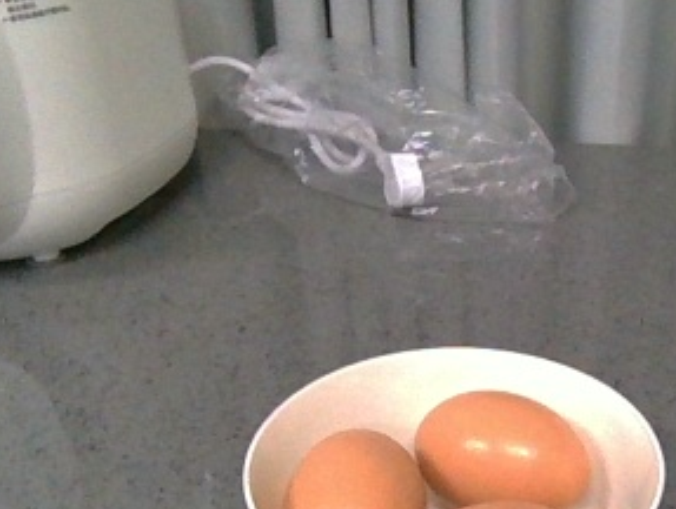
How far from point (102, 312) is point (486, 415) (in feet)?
0.780

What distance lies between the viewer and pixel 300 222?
56.0 centimetres

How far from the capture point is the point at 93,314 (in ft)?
1.526

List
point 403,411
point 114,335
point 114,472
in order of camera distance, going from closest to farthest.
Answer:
point 403,411 < point 114,472 < point 114,335

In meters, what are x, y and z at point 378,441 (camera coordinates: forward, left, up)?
(0.280, -0.012, -0.056)

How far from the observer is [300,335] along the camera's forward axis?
43.4 centimetres

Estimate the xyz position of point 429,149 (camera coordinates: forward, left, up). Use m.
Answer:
(0.550, -0.054, 0.059)

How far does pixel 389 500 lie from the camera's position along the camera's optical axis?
0.847 feet

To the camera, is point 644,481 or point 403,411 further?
point 403,411

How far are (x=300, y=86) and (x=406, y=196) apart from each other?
137 mm

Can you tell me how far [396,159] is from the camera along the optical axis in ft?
1.835

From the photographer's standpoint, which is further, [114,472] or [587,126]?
[587,126]

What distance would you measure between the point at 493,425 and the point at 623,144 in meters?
0.431

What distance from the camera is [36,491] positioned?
34.3 centimetres

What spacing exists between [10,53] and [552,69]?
375mm

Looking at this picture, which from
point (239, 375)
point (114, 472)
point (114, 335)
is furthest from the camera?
point (114, 335)

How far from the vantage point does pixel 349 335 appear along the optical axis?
16.99 inches

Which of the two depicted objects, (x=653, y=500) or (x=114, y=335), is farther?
(x=114, y=335)

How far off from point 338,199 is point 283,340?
175 millimetres

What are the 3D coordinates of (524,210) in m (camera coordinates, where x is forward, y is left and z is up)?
(0.545, -0.108, 0.026)

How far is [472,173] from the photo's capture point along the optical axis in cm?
54.7

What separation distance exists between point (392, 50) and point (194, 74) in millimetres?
137

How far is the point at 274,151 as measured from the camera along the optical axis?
0.649 meters
